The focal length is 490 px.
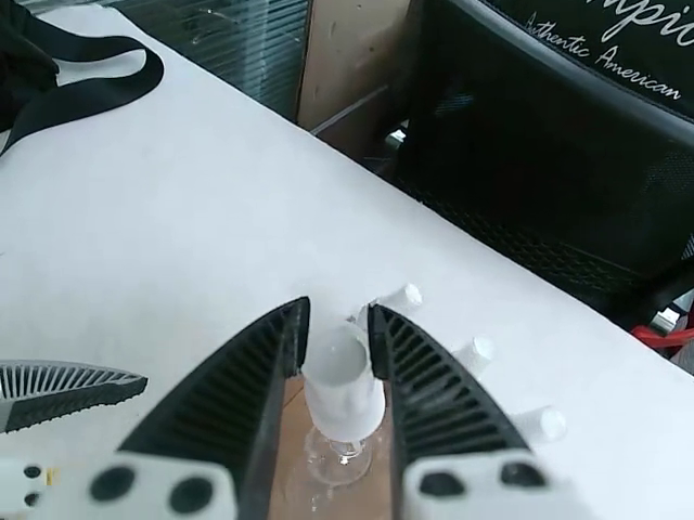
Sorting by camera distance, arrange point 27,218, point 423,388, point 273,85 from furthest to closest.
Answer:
point 273,85 → point 27,218 → point 423,388

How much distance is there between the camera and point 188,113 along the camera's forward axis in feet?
2.173

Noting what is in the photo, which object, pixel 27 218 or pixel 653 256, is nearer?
pixel 27 218

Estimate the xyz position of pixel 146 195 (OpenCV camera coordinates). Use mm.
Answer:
(-230, -71, 539)

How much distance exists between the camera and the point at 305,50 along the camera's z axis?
1299mm

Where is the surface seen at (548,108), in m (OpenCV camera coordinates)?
(0.219, -0.174, 0.562)

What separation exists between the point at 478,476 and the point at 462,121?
0.630 metres

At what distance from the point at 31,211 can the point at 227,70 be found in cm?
83.4

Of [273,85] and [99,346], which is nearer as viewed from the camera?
[99,346]

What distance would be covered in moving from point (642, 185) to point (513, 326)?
0.723 feet

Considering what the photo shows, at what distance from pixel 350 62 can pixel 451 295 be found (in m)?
1.089

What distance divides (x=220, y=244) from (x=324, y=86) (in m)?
1.038

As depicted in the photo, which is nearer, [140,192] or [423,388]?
[423,388]

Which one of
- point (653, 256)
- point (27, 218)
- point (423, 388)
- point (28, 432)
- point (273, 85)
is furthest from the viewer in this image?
point (273, 85)

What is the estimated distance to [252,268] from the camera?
503mm

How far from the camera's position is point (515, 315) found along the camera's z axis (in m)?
0.541

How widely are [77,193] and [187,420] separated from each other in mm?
510

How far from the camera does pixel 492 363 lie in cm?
48.8

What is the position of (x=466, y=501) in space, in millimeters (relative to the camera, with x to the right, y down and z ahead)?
(17, 37, 75)

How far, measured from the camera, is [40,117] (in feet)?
1.823

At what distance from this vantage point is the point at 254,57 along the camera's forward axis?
1.227 metres

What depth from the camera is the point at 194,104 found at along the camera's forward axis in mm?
681

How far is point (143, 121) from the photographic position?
0.626 metres
